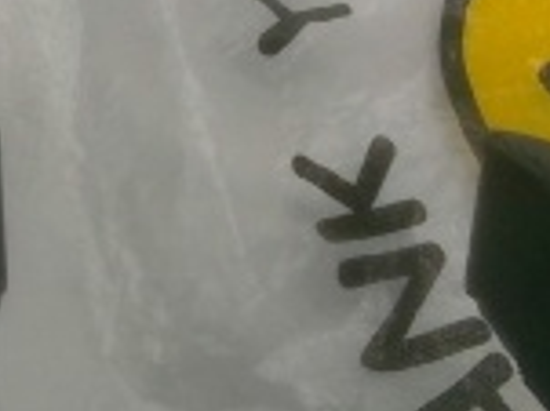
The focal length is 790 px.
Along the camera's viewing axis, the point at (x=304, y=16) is 20 centimeters out.
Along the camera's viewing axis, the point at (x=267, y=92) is 19 centimeters out.
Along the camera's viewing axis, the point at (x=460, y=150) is 19 centimeters out.
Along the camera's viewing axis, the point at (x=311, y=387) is 17 centimeters out.
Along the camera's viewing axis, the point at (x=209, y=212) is 18 centimeters out.
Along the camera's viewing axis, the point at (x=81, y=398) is 16 centimeters out.
